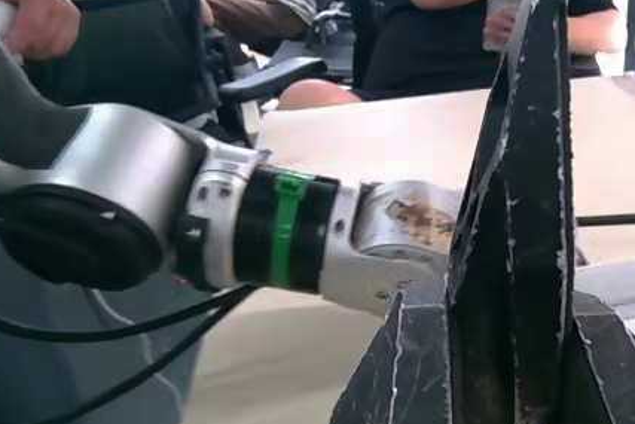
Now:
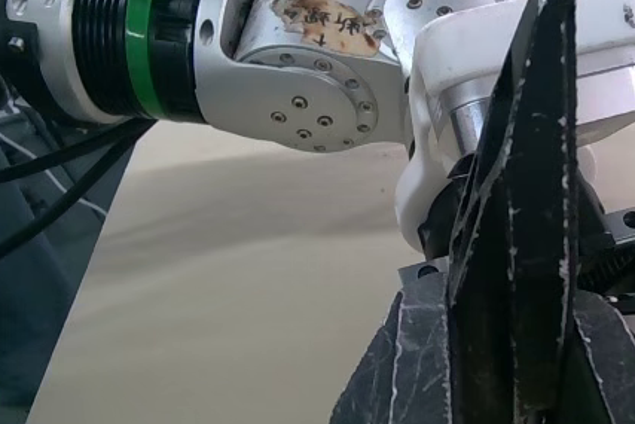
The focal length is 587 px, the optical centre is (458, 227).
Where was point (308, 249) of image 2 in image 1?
hidden
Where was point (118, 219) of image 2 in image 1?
[211, 360]
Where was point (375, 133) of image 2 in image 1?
hidden
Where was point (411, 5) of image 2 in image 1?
hidden
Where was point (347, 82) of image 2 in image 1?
[435, 268]
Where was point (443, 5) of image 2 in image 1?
hidden
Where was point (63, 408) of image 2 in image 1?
out of view
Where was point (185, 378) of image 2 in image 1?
out of view
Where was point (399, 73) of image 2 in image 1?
hidden
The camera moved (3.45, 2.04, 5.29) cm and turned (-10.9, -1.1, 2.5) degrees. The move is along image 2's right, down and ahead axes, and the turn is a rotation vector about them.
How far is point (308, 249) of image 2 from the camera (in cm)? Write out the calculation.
Same point in image 1: hidden, so can't triangulate
Depth: about 24.2 cm
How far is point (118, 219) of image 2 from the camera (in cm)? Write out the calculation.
Same point in image 1: (211, 360)
Lens distortion: small
Corrected for the turn = (211, 360) rotated by (10.9, 1.1, -2.5) degrees = (234, 256)
Shift in x = 234 - 118 = 116 px
Pixels from centre = 234 - 458 = -224 px
Depth = (focal length * move right - pixels from centre * move ahead) / shift = (587 * 3.45 - (-224) * 5.29) / 116 = (2025.15 - (-1184.96)) / 116 = 3210.11 / 116 = 27.7 cm
